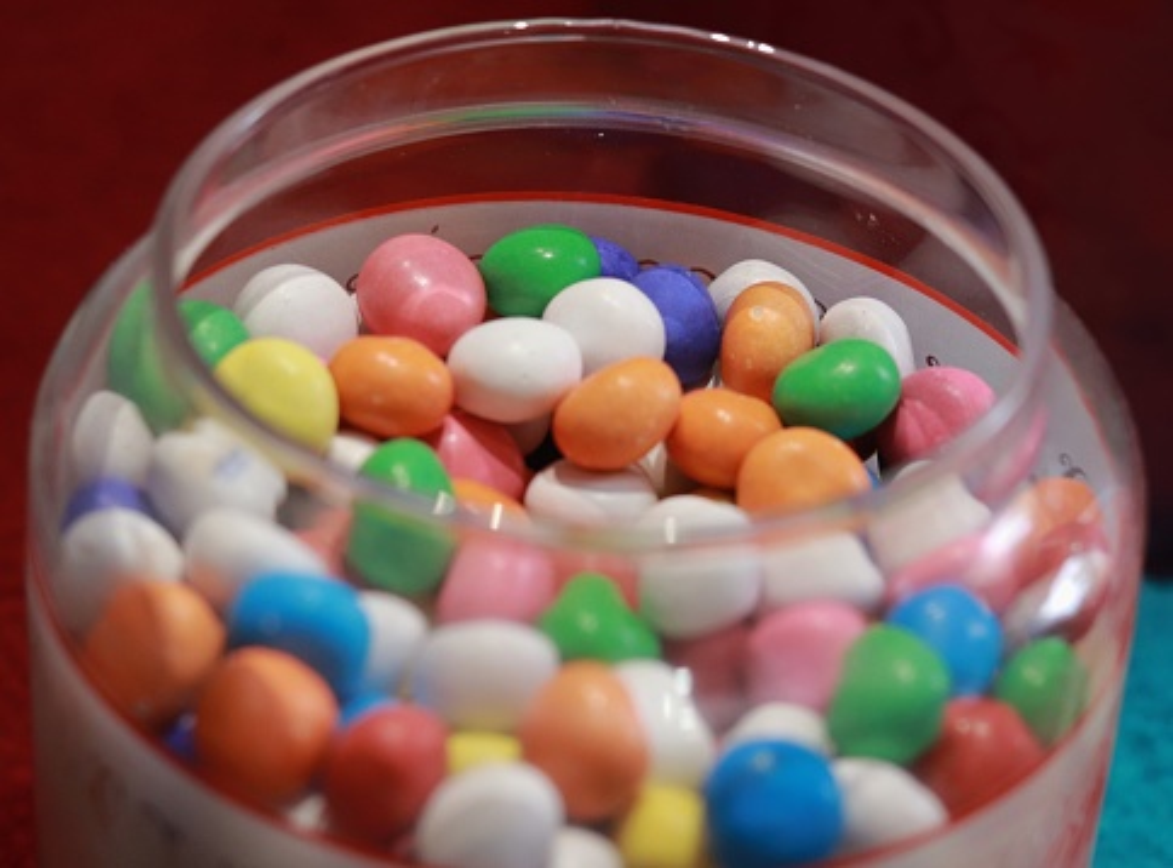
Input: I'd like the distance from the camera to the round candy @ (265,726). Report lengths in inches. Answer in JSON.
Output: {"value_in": 11.0}
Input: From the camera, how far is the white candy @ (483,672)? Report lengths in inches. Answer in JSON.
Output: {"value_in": 11.1}
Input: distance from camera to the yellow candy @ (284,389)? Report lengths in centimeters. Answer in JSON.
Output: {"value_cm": 31.2}
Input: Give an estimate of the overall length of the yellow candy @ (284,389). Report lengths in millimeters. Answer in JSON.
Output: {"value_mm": 14}
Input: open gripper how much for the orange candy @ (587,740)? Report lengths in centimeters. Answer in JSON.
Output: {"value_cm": 1.1}
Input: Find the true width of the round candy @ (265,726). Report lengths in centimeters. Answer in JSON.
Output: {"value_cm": 1.3}
